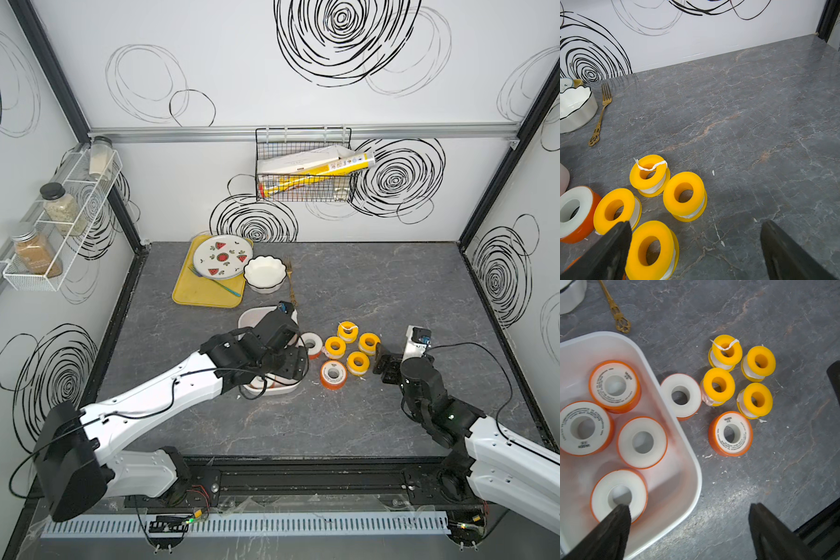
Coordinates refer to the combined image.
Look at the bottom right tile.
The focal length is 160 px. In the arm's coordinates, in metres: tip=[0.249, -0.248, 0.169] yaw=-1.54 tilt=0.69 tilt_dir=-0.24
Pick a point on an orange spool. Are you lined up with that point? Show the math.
Orange spool: pixel (619, 496)
Where the gripper would land if it went straight down: (667, 475)
Error right in the picture ≈ -0.069 m
Error up in the picture ≈ -0.025 m
Picture right, in the arm's axes = (cos(yaw), sin(yaw)) = (cos(-1.54), sin(-1.54)) = (0.031, -1.000)
Picture up, in the arm's axes = (-sin(yaw), cos(yaw)) = (1.000, 0.031)
Move = error right × picture right + error up × picture up = -0.069 × (0.031, -1.000) + (-0.025) × (1.000, 0.031) = (-0.027, 0.068) m
Target = tip + move = (0.249, -0.248) + (-0.027, 0.068) = (0.222, -0.180) m
Distance to move = √((-0.027)² + 0.068²) = 0.073 m
Lined up (within 0.02 m)? 0.073 ≥ 0.02, so no
